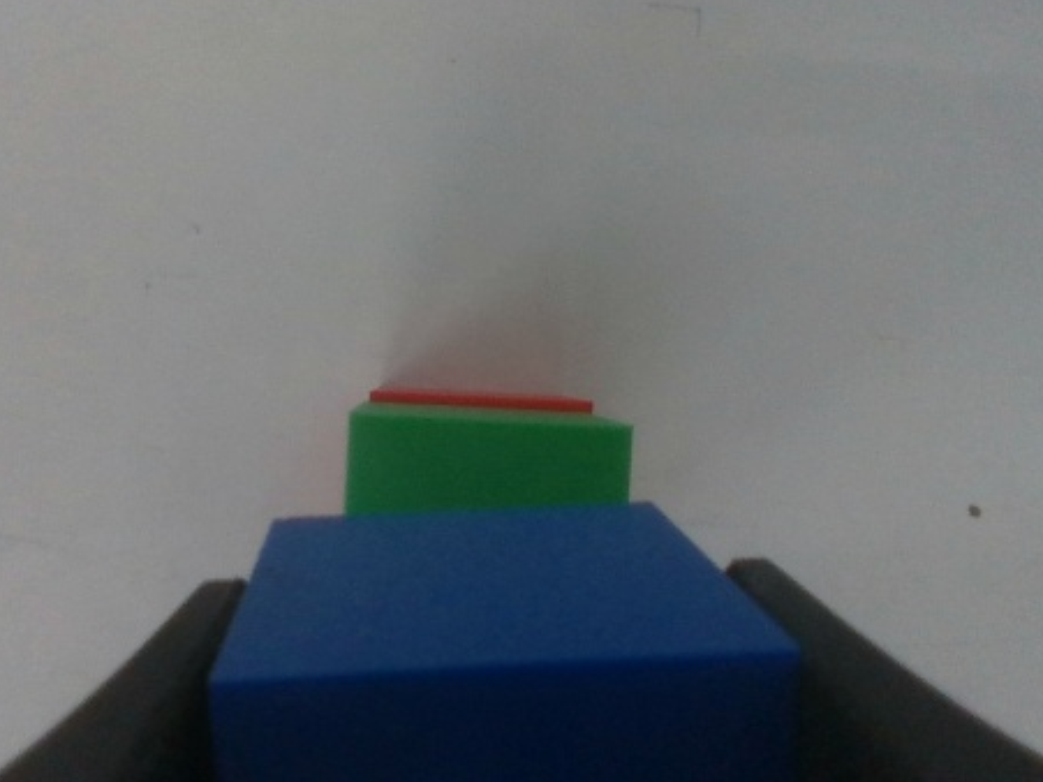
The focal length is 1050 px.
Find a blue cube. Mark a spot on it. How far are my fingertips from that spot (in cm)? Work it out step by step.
Where the fingertips would meet: pixel (501, 659), depth ≈ 11.9 cm
Blue cube: pixel (479, 655), depth ≈ 10.8 cm
Ahead = object depth − fingertip depth = 10.8 − 11.9 = -1.1 cm
Right of the fingertips ≈ -0.3 cm
Down from the fingertips ≈ -0.3 cm
Distance = √(ahead² + right² + down²) = √((-1.1)² + (-0.3)² + (-0.3)²) = 1.2 cm
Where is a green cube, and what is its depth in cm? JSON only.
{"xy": [438, 456], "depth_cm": 21.4}
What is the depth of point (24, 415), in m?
0.281
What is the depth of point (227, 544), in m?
0.286
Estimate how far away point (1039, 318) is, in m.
0.301
